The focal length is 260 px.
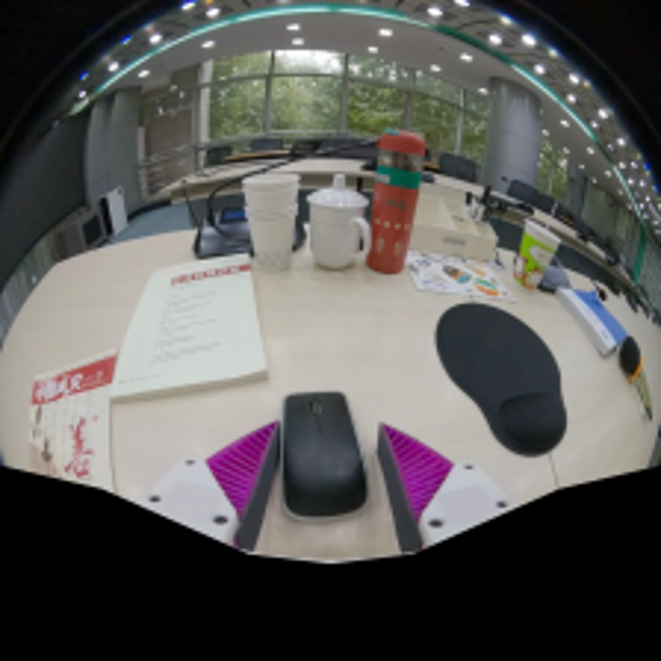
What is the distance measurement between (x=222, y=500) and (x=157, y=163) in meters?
5.757

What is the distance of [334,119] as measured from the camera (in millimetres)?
3696

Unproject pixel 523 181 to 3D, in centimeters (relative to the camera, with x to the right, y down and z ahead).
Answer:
(299.1, -229.7, 257.4)

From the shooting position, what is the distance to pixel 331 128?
12.563 ft

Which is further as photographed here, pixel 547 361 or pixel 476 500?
pixel 547 361

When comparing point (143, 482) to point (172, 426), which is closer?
point (143, 482)

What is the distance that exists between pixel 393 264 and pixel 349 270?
0.070m

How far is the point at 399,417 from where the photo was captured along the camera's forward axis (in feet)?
0.703

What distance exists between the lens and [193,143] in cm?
330.7

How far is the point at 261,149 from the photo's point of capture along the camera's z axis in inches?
129.35

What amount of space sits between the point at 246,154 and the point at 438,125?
4.055 metres

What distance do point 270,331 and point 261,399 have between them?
8.9cm

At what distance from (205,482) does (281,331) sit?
0.214 m

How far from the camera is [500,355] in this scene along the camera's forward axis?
0.271 metres

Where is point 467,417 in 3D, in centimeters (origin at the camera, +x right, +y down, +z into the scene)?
(13.1, 8.4, 21.3)

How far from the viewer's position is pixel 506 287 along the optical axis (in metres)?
0.409

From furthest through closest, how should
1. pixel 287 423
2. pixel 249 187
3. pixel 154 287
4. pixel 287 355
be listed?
pixel 154 287 > pixel 249 187 > pixel 287 355 > pixel 287 423

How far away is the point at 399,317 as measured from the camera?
31.9 centimetres

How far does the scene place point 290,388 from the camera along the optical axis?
0.233 m

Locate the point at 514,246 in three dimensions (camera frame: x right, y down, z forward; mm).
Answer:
(1765, -799, 1906)

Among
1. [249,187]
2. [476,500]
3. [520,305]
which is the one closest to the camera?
[476,500]

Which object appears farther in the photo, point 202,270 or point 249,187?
point 202,270

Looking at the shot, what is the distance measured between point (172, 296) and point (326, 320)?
219 millimetres
